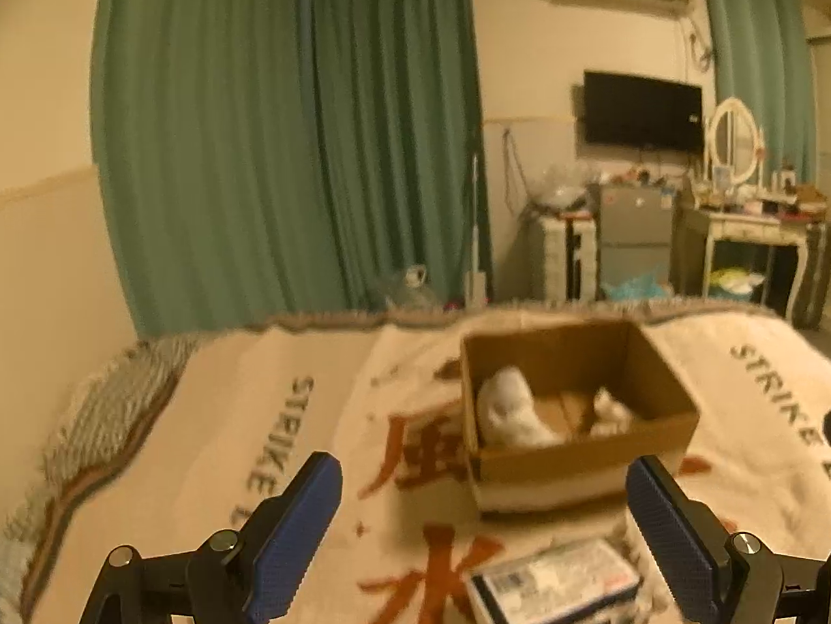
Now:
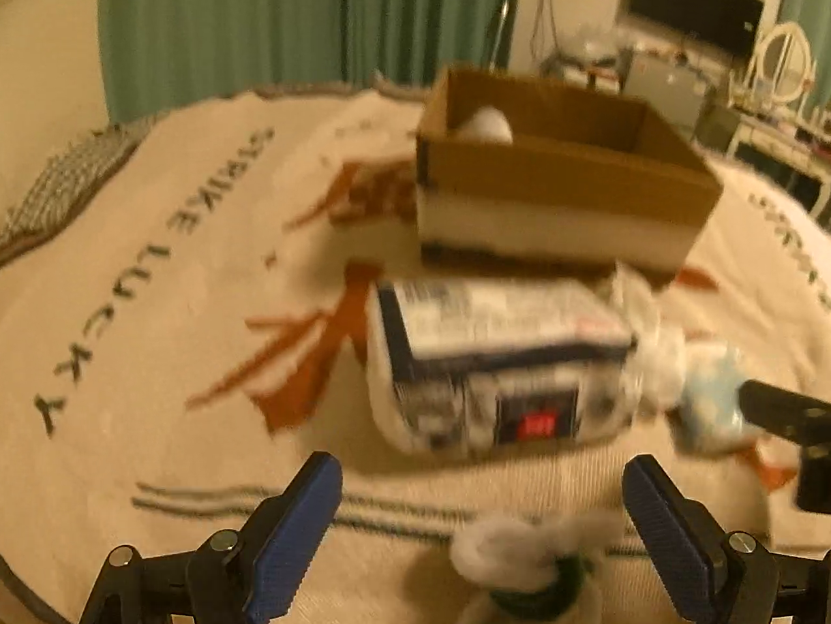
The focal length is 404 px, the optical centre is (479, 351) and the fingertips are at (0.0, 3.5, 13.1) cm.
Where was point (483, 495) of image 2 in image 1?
out of view
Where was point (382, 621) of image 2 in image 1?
out of view
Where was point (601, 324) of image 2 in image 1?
[619, 579]
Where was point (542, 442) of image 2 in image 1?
out of view
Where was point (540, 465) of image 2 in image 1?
out of view
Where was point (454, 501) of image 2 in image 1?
out of view
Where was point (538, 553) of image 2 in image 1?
out of view
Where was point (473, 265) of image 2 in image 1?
[522, 518]
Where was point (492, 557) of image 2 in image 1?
out of view
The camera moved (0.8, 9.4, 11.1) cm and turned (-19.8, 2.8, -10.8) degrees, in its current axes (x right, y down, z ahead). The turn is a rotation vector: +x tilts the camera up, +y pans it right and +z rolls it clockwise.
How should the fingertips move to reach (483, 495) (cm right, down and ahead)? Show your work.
Same point in image 1: out of view, so can't triangulate
Depth by eye ≈ 17.0 cm
Right of the camera ≈ 0.1 cm
Down from the camera ≈ 6.3 cm
Offset = (right, down, depth) - fingertips = (0.1, 6.3, 17.0) - (0.0, 3.5, 13.1) = (0.1, 2.8, 3.9) cm
Between the fingers? no
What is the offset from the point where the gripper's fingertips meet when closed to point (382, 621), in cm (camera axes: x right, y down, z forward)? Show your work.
Same point in image 1: out of view, so can't triangulate
Depth by eye ≈ 13.2 cm
Right of the camera ≈ -3.9 cm
Down from the camera ≈ 10.8 cm
Offset = (right, down, depth) - fingertips = (-3.9, 10.8, 13.2) - (0.0, 3.5, 13.1) = (-3.9, 7.3, 0.1) cm
Between the fingers? no
